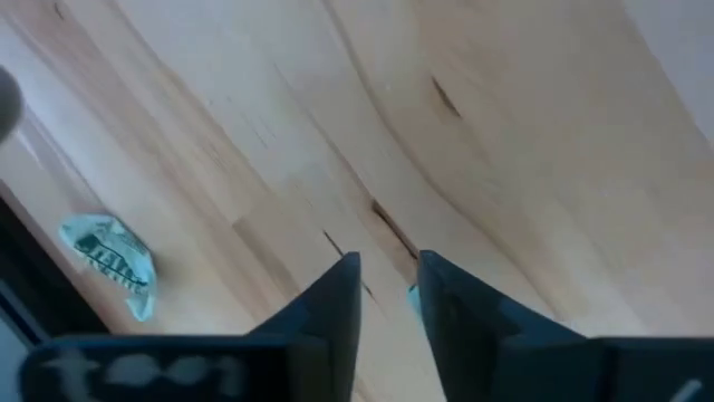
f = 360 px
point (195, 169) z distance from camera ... 0.131m
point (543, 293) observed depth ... 0.109m
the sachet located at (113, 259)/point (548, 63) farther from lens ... the sachet located at (113, 259)
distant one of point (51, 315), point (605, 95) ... point (51, 315)
